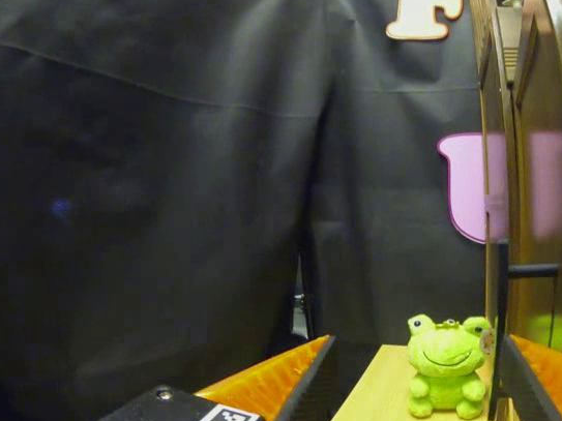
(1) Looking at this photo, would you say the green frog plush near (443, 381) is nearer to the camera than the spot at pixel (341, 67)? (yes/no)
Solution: Yes.
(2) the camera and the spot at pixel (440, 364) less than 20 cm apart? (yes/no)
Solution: No.
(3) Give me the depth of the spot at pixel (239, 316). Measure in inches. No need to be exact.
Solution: Around 20 in.
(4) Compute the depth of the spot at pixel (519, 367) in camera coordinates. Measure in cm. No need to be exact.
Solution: Around 9 cm.
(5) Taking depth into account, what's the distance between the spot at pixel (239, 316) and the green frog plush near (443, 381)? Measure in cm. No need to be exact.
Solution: Around 35 cm.
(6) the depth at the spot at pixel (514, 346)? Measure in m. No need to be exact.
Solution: Around 0.11 m.
